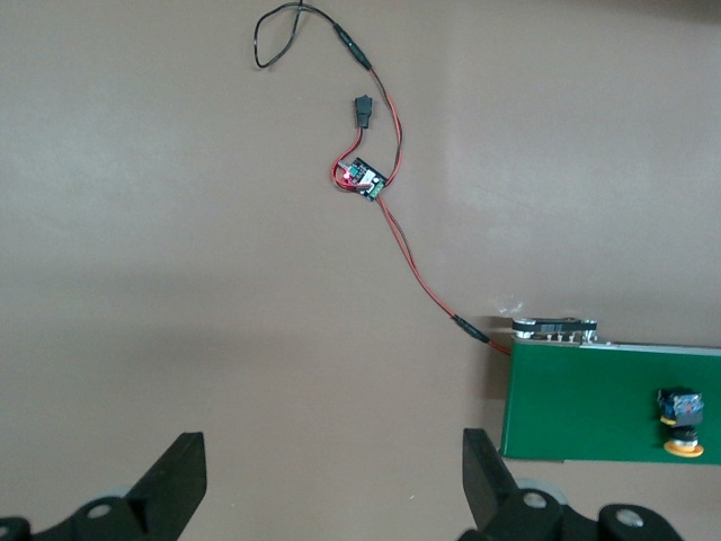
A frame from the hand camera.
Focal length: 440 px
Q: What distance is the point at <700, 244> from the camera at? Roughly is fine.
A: approximately 60 cm
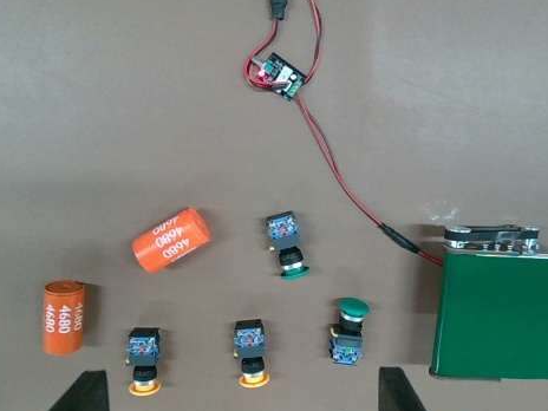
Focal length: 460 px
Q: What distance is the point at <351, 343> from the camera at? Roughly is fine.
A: approximately 57 cm
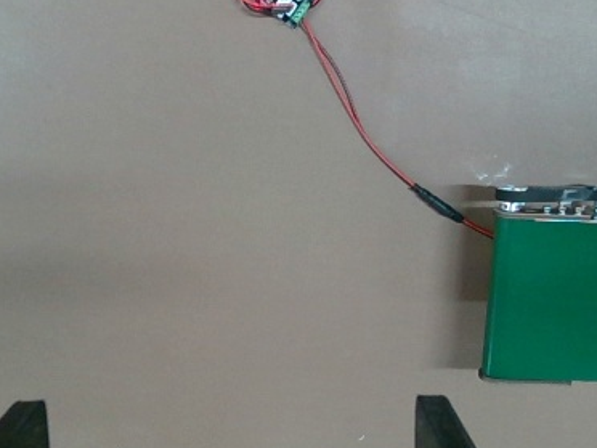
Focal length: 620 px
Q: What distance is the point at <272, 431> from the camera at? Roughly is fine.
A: approximately 66 cm
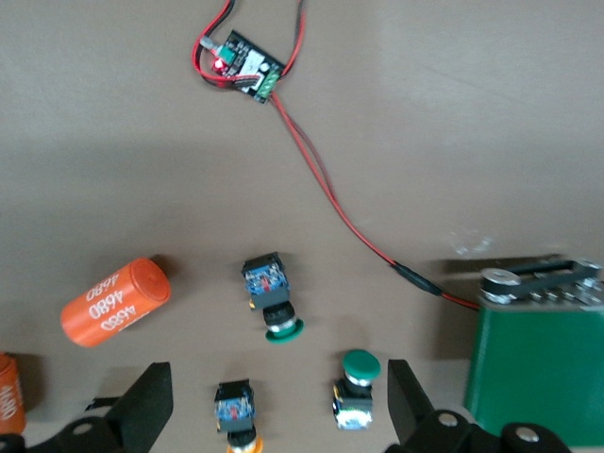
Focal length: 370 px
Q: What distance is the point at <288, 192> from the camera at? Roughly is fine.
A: approximately 33 cm
